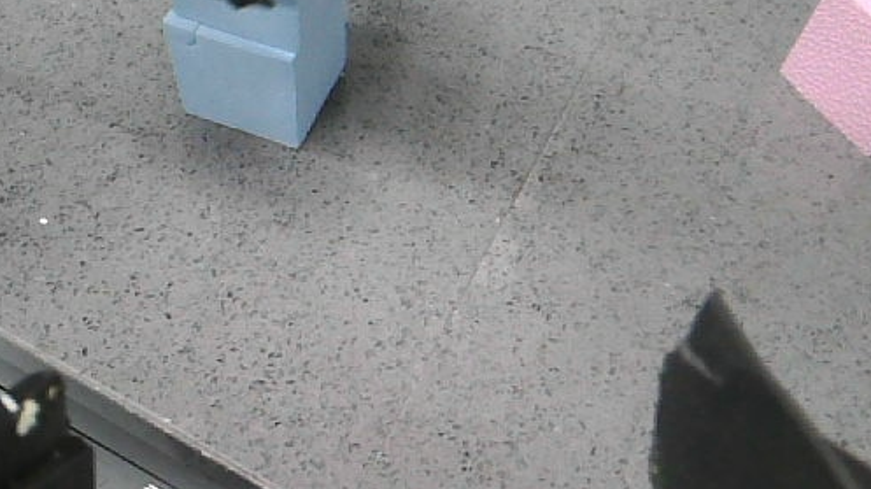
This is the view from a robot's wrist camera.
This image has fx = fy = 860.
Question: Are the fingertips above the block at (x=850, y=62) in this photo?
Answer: No.

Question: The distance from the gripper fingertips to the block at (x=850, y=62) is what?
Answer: 14.3 in.

